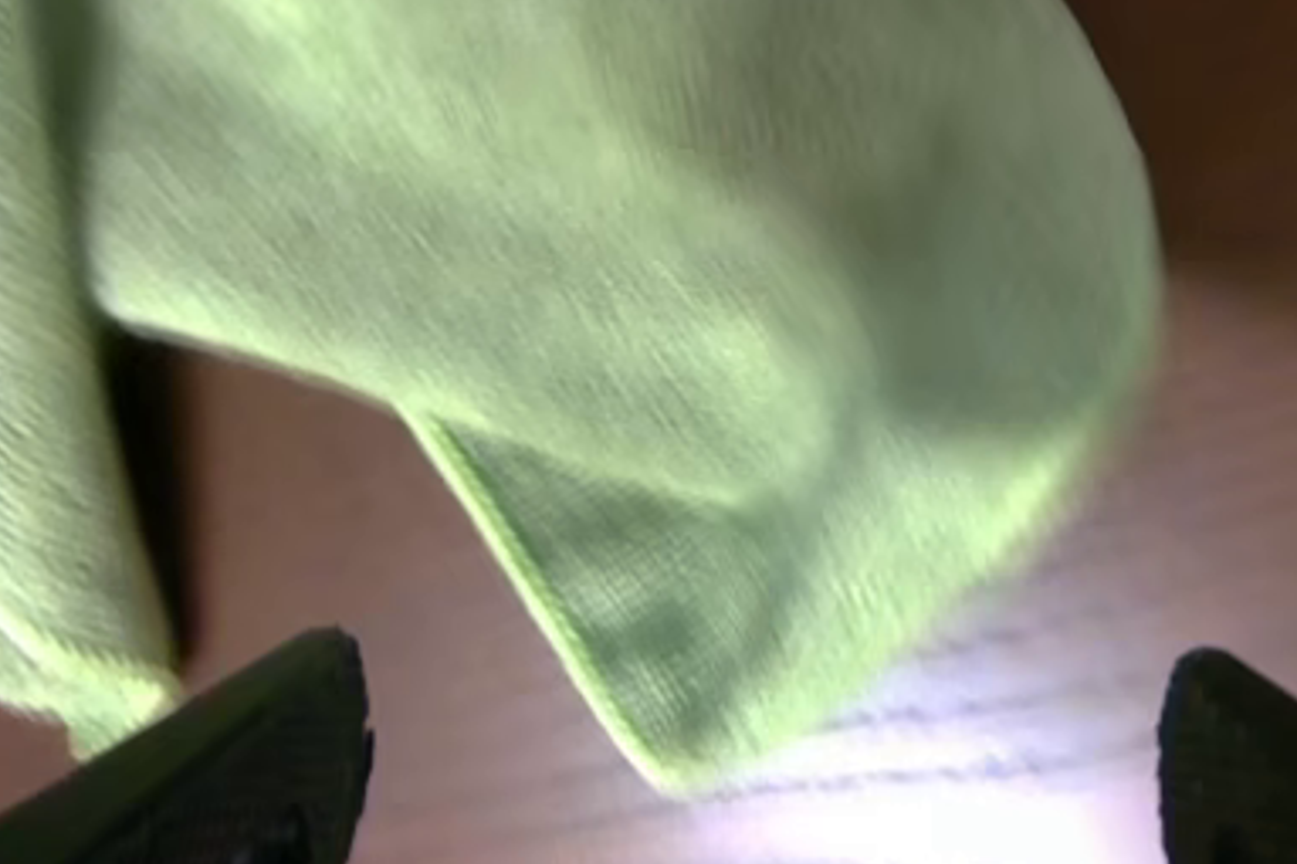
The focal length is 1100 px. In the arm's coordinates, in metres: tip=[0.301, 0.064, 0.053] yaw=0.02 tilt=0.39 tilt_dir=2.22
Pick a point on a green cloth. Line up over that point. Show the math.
Green cloth: pixel (472, 62)
Spot straight below the gripper: (839, 565)
Gap right in the picture: about -0.055 m
Gap up in the picture: about 0.063 m
Picture right, in the arm's axes = (cos(yaw), sin(yaw)) = (cos(0.02), sin(0.02)) = (1.000, 0.020)
Picture up, in the arm's axes = (-sin(yaw), cos(yaw)) = (-0.020, 1.000)
Move = gap right * picture right + gap up * picture up = -0.055 * (1.000, 0.020) + 0.063 * (-0.020, 1.000) = (-0.056, 0.062) m
Target = tip + move = (0.301, 0.064) + (-0.056, 0.062) = (0.245, 0.126) m
Length of the move = sqrt((-0.056)^2 + 0.062^2) = 0.084 m
Lined up already (within 0.02 m)? 0.084 >= 0.02, so no
